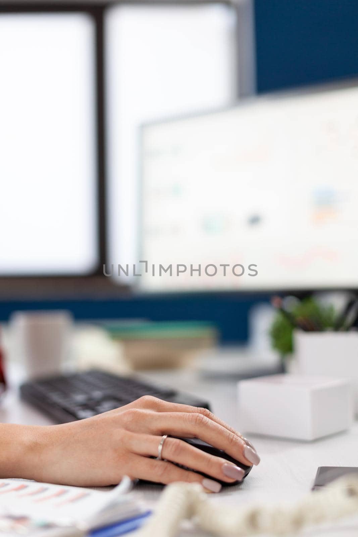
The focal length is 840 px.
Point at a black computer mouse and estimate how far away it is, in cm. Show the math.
Position in the image: (217, 454)
Opposite edges: (173, 437), (245, 477)
Apparent size = √((245 − 173)² + (477 − 437)²) = 82 px
Physical size ≈ 6.7 cm
Depth = focal length × physical size ÷ apparent size = 840 × 6.7 ÷ 82 = 68.6 cm
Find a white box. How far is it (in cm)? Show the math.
Position in the image: (295, 406)
Opposite edges: (239, 405), (352, 406)
Apparent size = √((352 − 239)² + (406 − 405)²) = 113 px
Physical size ≈ 11.1 cm
Depth = focal length × physical size ÷ apparent size = 840 × 11.1 ÷ 113 = 82.5 cm
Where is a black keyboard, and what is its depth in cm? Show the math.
Position in the image: (94, 394)
Opposite edges: (21, 396), (206, 402)
Apparent size = √((206 − 21)² + (402 − 396)²) = 185 px
Physical size ≈ 20.3 cm
Depth = focal length × physical size ÷ apparent size = 840 × 20.3 ÷ 185 = 92.2 cm
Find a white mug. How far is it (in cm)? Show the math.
Position in the image: (41, 341)
Opposite edges: (40, 311), (43, 376)
Apparent size = √((43 − 40)² + (376 − 311)²) = 65 px
Physical size ≈ 9.9 cm
Depth = focal length × physical size ÷ apparent size = 840 × 9.9 ÷ 65 = 127.9 cm
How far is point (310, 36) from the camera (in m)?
1.64
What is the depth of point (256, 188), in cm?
112.6
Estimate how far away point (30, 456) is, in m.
0.71
